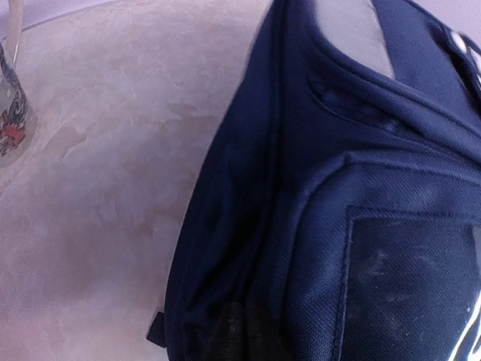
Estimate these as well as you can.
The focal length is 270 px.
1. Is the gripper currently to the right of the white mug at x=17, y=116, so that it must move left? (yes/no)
yes
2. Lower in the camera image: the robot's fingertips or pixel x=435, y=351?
pixel x=435, y=351
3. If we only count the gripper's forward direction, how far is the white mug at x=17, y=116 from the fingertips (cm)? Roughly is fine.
10 centimetres
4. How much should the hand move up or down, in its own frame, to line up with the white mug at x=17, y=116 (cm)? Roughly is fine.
6 centimetres up
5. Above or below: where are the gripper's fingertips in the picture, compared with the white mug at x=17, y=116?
below
